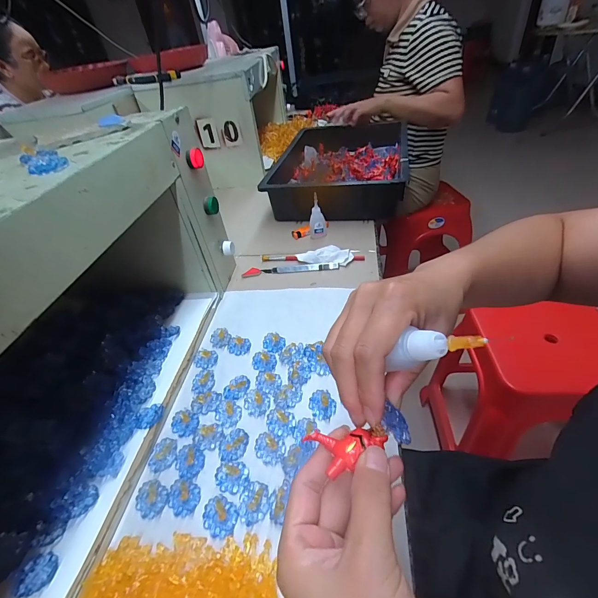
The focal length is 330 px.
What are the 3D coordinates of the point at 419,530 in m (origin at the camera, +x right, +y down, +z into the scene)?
(0.138, 0.267, 0.381)

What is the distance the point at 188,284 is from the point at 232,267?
108mm

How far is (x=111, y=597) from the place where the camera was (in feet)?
0.888

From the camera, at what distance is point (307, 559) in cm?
14.9

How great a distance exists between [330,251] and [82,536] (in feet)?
1.703

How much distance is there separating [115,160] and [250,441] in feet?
1.074

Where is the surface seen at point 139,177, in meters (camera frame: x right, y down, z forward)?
(-0.175, -0.133, 0.363)

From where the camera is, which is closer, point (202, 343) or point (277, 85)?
point (202, 343)

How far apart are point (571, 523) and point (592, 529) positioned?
0.044ft

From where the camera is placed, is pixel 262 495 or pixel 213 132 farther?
pixel 213 132

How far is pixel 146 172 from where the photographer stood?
37.5 centimetres

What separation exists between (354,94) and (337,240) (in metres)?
1.121

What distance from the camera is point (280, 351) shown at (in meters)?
0.465

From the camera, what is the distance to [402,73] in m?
0.961

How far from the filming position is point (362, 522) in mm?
146

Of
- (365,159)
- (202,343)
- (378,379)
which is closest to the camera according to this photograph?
(378,379)

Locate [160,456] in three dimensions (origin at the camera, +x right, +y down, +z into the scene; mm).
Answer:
(-156, 177, 372)

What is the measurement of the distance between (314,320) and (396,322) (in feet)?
1.061

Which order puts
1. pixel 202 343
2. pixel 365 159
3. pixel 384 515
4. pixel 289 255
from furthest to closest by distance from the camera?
pixel 365 159, pixel 289 255, pixel 202 343, pixel 384 515

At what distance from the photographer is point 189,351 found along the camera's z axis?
0.481m

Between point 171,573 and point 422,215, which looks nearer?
point 171,573

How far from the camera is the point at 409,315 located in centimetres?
18.6

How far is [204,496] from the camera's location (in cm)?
33.6
